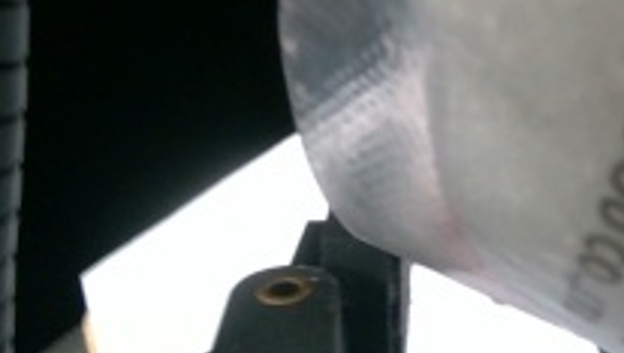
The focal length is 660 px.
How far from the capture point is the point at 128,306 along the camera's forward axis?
0.392 meters

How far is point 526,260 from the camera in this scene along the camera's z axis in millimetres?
72

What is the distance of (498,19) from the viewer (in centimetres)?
5.6

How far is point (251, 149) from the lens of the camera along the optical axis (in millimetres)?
462

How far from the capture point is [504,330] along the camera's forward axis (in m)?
0.264

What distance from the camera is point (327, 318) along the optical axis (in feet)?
0.247

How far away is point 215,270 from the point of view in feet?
1.236

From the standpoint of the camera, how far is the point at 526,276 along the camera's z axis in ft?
0.244
